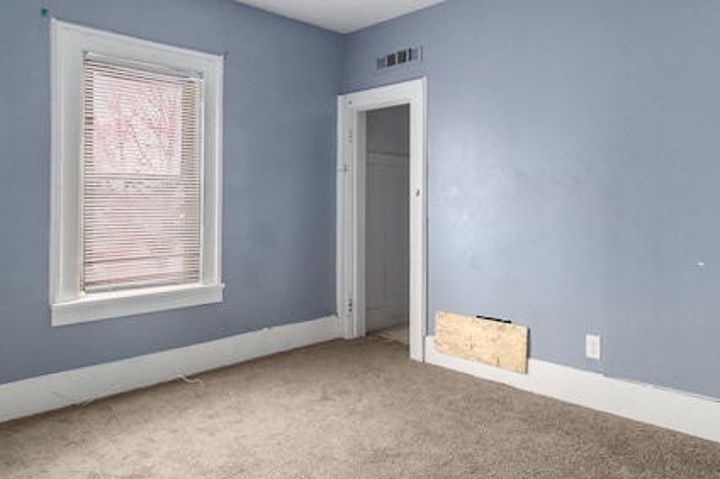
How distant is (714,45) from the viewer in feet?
9.05

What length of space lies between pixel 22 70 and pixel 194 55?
113cm

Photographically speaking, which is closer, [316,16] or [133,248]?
[133,248]

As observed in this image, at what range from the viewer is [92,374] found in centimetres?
325

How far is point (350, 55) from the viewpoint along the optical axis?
4664 mm

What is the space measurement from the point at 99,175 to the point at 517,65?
2.84 metres

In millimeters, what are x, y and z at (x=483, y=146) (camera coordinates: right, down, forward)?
(875, -670, 3767)

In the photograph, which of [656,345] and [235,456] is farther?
[656,345]

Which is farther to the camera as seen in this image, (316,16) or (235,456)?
(316,16)

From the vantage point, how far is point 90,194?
319cm

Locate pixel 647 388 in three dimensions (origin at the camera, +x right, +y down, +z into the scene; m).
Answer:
(1.60, 0.82, 3.05)

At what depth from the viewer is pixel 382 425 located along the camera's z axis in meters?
2.96

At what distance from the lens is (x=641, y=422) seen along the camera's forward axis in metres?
3.06

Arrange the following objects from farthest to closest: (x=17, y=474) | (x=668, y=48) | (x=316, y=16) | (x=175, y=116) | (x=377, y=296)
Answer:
(x=377, y=296)
(x=316, y=16)
(x=175, y=116)
(x=668, y=48)
(x=17, y=474)

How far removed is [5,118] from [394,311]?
382cm

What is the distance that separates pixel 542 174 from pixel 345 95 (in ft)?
6.51

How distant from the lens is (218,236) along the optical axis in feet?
12.7

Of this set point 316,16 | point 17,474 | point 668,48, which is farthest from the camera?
point 316,16

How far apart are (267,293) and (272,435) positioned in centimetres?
159

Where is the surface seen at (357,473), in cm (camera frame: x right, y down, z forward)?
(-2, 105, 243)

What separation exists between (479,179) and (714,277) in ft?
4.98

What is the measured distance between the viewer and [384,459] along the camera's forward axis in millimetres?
2565

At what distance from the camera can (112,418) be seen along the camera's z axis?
298cm
